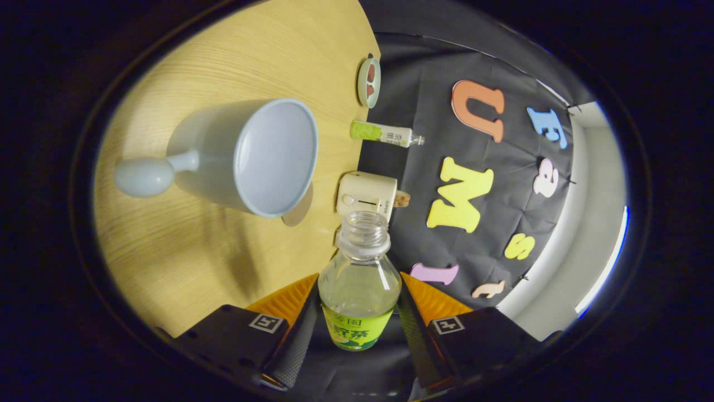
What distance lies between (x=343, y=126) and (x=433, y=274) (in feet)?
2.846

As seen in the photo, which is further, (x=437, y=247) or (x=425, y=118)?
(x=437, y=247)

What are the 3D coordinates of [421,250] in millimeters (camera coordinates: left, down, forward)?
(-277, 244, 784)

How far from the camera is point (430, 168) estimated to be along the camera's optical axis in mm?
668

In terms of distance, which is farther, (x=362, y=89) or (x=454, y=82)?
(x=454, y=82)

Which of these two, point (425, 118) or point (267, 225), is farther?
point (425, 118)

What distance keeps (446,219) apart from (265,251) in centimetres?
71.7

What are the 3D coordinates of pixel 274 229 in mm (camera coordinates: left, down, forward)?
(124, 40, 231)

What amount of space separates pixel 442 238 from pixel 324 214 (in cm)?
58.5

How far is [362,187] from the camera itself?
46.8 cm

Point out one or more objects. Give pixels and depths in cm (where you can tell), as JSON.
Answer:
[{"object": "bottle", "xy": [360, 279], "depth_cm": 10.7}, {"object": "round coaster", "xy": [368, 82]}, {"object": "wooden table", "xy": [184, 251]}, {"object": "pale cup", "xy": [245, 156]}]

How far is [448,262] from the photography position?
78.6 centimetres

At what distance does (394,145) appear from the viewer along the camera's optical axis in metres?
0.654

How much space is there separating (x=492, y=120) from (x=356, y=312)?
90.2 cm

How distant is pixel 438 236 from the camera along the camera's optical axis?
75.3cm

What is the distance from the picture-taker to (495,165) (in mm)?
620

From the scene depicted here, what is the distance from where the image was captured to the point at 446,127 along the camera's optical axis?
60.0 cm

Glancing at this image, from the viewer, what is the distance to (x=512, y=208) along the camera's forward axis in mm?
661
